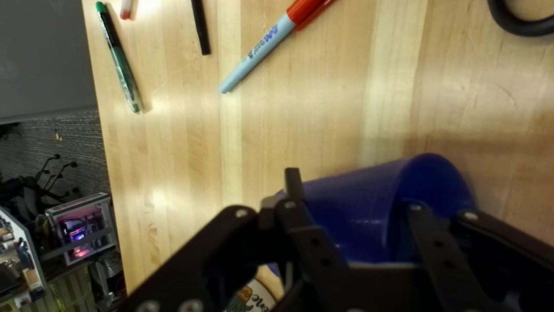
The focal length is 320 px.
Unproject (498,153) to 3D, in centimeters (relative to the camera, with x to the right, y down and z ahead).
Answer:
(10.5, -0.2, 15.1)

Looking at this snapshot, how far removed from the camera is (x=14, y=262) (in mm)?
2945

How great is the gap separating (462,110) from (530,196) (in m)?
0.050

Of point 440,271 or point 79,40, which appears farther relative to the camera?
point 79,40

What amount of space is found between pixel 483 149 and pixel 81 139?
350.0cm

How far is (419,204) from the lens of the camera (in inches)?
5.02

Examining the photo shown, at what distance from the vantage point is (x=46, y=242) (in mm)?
2789

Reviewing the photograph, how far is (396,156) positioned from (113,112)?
0.369m

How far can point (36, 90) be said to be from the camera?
4.616 feet

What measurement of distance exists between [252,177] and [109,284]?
11.303ft

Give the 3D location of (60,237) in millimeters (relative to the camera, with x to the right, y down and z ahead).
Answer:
(-1827, 681, 2678)

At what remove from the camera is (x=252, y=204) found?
276 millimetres

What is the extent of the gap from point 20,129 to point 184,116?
5.390 m

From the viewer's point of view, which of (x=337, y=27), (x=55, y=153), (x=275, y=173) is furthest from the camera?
(x=55, y=153)

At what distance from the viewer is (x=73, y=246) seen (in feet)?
9.010

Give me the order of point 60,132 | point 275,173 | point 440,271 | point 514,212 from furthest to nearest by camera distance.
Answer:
1. point 60,132
2. point 275,173
3. point 514,212
4. point 440,271

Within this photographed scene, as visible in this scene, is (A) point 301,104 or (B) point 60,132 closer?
(A) point 301,104

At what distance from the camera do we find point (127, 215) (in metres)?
0.464

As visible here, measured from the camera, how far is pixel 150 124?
1.170 feet

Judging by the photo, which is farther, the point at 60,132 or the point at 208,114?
the point at 60,132

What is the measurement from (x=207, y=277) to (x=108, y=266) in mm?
3490

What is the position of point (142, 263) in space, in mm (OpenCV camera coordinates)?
(-200, 158, 470)

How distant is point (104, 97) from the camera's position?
0.421 metres
